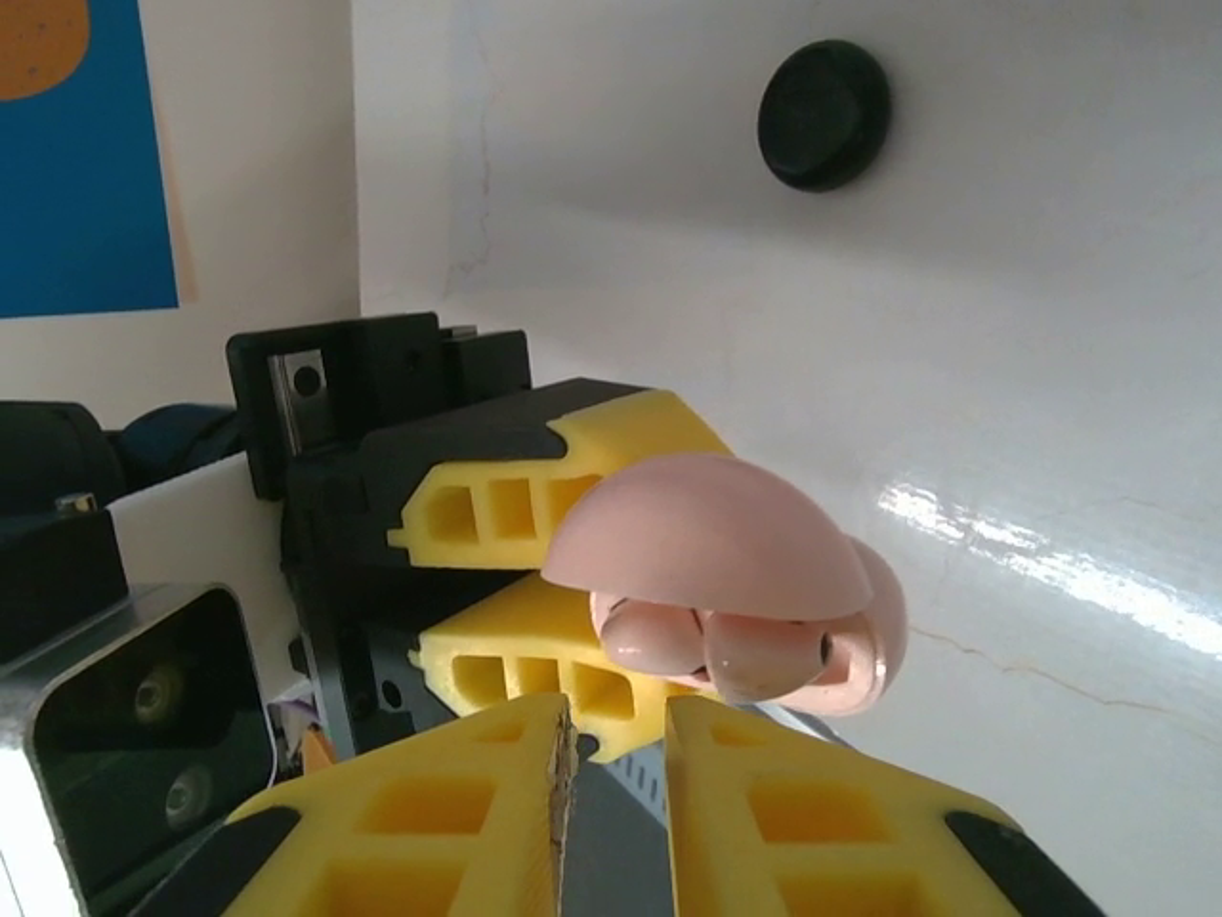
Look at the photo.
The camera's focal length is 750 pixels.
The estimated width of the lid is 2.0 cm.
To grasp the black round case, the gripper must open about 4.7 cm.
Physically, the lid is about 3.9 cm in length.
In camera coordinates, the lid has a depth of 9.2 cm.
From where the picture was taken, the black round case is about 25.4 cm away.
